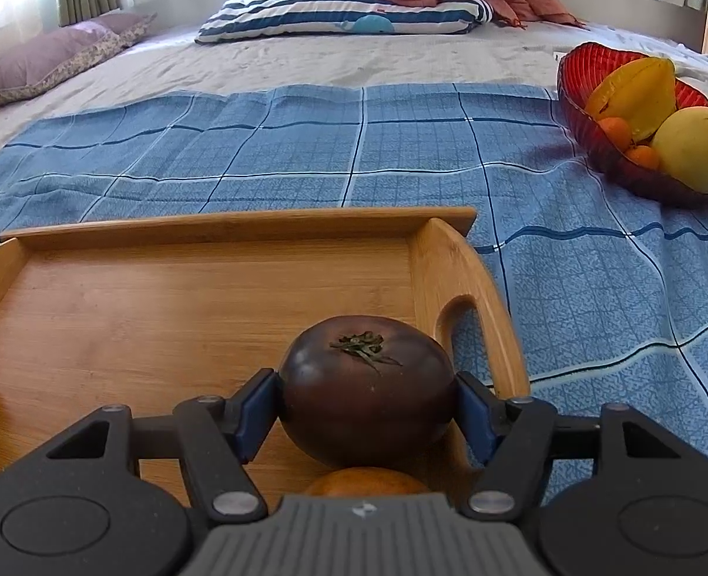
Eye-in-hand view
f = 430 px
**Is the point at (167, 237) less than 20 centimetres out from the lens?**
no

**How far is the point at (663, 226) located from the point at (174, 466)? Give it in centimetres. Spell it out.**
thirty-five centimetres

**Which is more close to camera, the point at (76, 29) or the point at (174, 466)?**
the point at (174, 466)

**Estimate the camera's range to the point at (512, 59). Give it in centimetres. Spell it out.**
sixty-seven centimetres

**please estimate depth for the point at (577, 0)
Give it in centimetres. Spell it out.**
one hundred fourteen centimetres

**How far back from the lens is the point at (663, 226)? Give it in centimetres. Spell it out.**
twenty-seven centimetres

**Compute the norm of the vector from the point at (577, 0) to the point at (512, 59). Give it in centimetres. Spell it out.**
ninety centimetres

